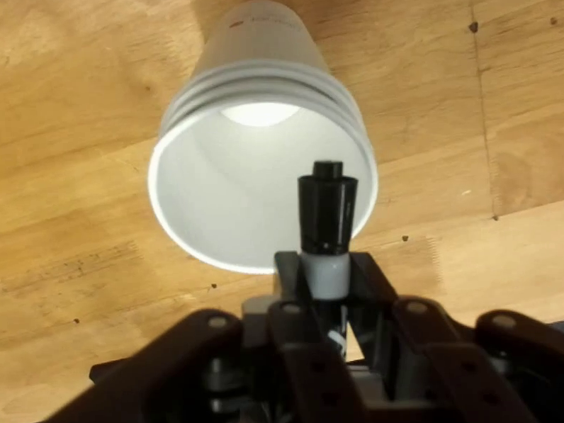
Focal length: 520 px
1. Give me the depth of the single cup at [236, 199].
10.0 in.
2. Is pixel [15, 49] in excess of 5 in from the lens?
Yes.
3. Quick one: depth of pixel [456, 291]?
18.0 in.
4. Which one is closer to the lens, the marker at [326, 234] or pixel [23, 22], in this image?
The marker at [326, 234].
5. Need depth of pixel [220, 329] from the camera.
4.5 in.
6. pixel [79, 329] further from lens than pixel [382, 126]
Yes.
